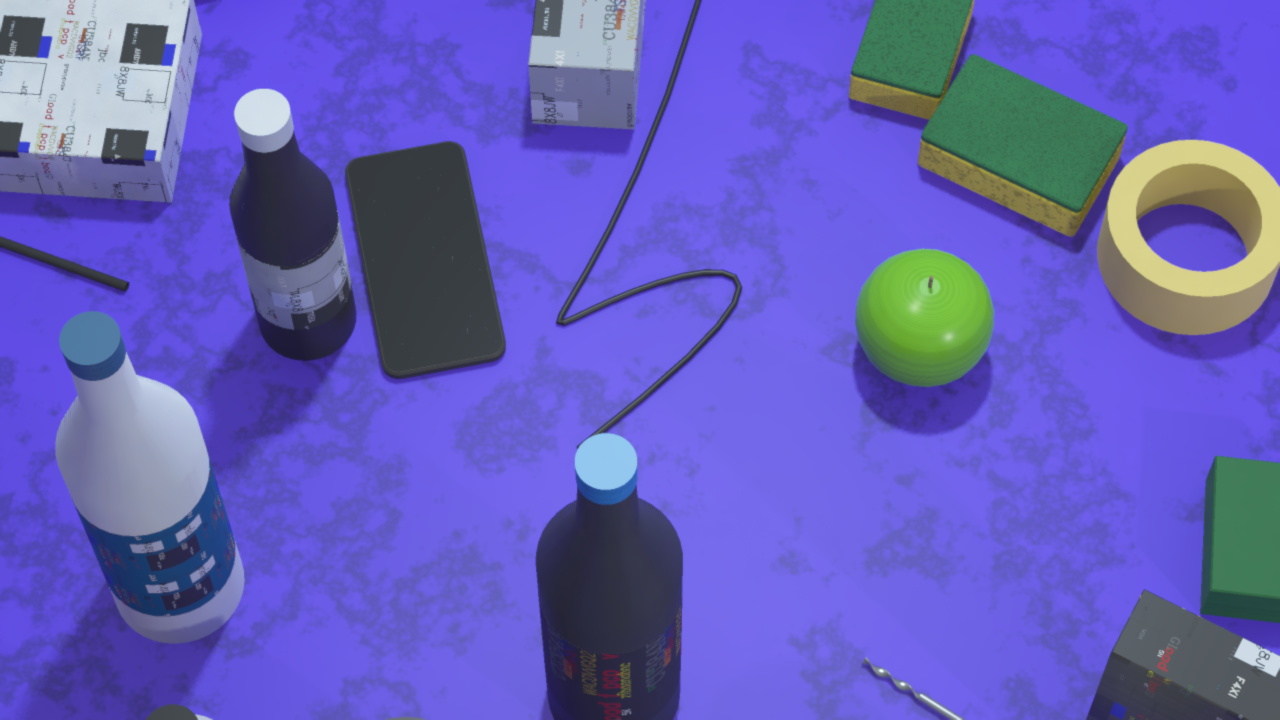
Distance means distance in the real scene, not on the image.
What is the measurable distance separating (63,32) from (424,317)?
29.5 centimetres

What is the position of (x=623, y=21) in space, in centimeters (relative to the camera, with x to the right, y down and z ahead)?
(-1.0, -20.9, 178.3)

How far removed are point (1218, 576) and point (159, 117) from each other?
0.694 m

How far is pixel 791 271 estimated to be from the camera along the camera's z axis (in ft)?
5.831

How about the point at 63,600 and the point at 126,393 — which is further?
the point at 63,600

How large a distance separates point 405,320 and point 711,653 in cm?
28.2

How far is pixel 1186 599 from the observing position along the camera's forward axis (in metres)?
1.674

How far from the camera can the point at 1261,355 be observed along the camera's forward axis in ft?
5.737

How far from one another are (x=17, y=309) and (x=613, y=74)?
0.393 meters

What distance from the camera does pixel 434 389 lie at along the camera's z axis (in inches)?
68.51

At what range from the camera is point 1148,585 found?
1.678m

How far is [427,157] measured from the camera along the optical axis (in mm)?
1807

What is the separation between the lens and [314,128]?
5.996ft

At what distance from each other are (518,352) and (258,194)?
0.220 metres

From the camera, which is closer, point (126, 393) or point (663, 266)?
point (126, 393)

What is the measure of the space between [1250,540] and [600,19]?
50.5 centimetres

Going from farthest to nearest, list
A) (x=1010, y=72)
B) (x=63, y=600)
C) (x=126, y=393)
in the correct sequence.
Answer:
(x=1010, y=72) > (x=63, y=600) > (x=126, y=393)

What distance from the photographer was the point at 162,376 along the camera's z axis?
1.745 m

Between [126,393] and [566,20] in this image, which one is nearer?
[126,393]

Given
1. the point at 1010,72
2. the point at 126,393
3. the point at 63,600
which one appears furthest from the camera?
the point at 1010,72

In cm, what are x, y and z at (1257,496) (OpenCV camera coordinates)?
(35.6, 7.9, 166.5)

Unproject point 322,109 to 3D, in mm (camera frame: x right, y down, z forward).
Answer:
(-202, -159, 1834)

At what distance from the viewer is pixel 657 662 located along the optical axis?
1533 mm
